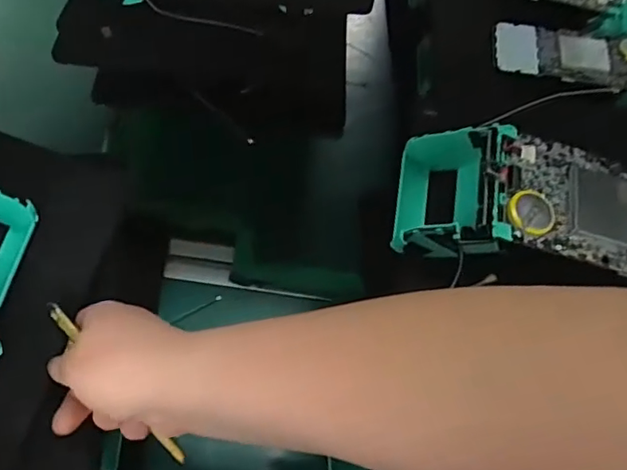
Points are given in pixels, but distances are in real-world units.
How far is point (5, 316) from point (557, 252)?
0.31 m

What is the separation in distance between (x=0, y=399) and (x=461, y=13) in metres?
0.51

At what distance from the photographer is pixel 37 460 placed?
29.8cm

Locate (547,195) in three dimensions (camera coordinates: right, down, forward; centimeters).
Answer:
(11.9, -1.8, 33.0)

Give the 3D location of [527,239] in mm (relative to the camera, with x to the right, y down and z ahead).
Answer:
(105, 5, 313)

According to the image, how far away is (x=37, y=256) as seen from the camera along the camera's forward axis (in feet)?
1.09

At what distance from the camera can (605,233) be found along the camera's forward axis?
33.3 cm

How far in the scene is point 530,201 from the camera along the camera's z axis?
1.052 ft

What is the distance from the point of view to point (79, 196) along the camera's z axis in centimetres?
37.1

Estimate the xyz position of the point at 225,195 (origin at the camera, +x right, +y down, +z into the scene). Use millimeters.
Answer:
(-84, -34, 504)

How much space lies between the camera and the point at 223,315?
0.46m

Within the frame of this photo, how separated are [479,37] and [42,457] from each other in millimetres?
503

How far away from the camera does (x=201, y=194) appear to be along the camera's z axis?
1.666ft

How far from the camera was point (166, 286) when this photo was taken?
472mm

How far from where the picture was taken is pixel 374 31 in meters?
0.67
